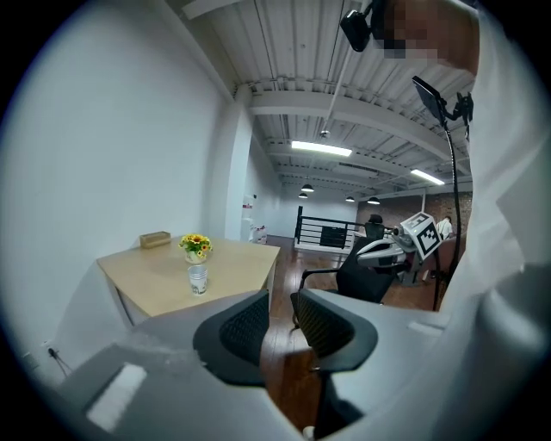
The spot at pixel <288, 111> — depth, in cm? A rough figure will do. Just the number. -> 153
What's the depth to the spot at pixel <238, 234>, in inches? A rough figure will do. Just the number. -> 78
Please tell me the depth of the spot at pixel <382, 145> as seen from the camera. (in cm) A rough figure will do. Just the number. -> 222
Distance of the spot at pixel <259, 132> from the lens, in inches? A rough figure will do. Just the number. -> 99
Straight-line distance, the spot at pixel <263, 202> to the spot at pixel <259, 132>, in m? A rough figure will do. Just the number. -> 1.95
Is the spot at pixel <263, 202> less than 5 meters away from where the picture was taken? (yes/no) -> yes
